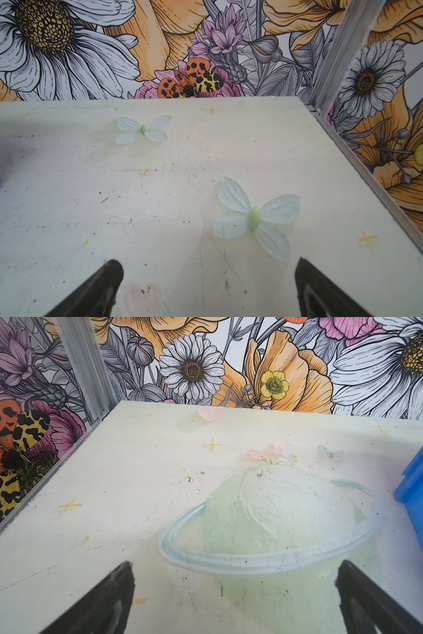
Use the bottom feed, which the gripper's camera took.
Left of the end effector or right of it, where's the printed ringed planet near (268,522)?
That's right.
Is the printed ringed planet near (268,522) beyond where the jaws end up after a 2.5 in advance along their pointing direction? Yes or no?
yes
